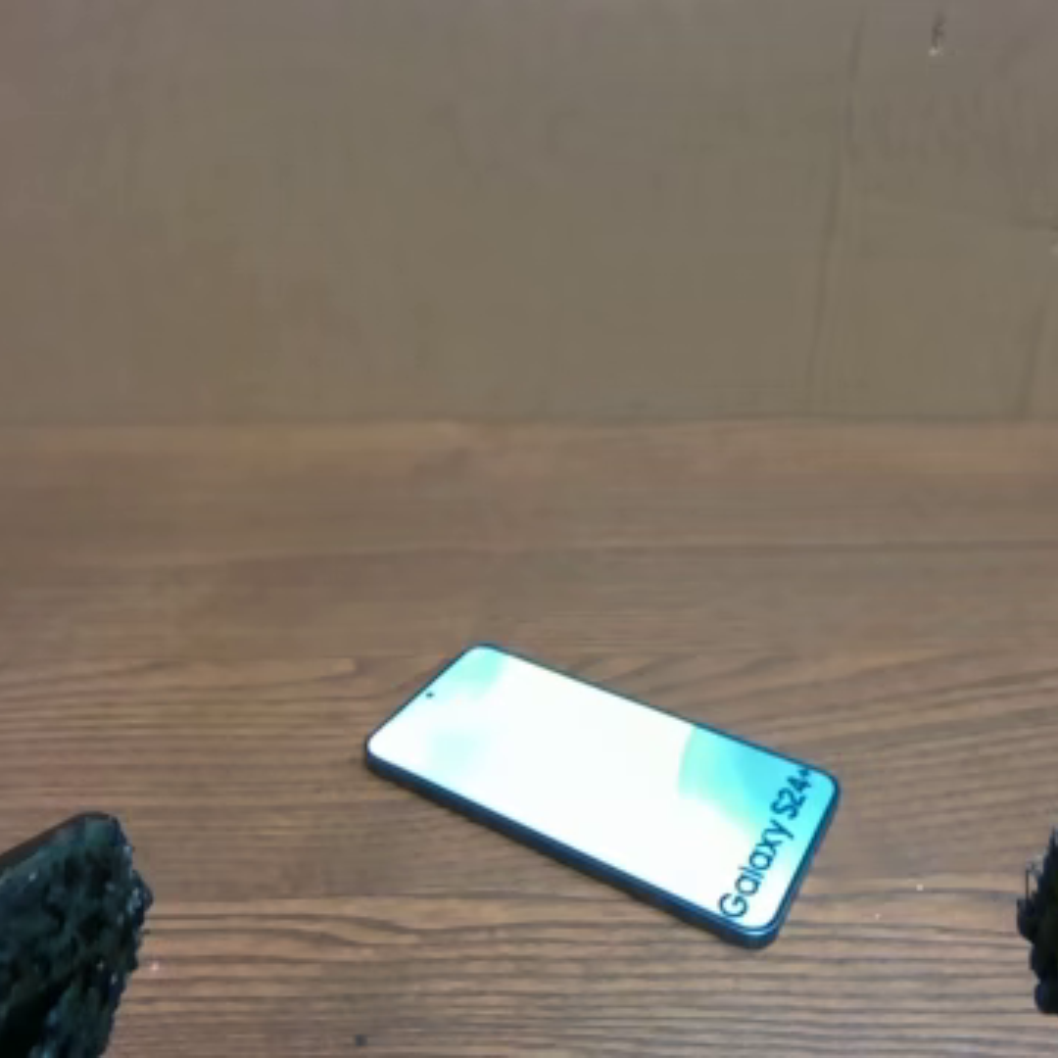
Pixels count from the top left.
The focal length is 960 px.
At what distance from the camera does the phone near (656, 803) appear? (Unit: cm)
32.0 centimetres
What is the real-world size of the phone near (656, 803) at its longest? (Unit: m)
0.156 metres
